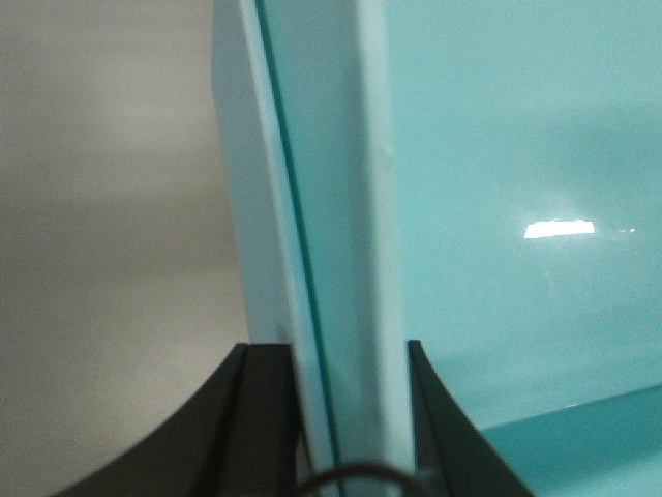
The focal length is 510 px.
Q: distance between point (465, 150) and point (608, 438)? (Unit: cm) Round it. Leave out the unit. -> 12
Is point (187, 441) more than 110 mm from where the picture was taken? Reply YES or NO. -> NO
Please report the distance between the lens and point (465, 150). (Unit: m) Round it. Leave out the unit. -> 0.18
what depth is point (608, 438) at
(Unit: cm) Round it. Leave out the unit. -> 19
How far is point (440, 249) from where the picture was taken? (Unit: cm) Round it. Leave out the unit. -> 18
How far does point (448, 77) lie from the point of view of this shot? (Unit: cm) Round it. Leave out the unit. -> 18
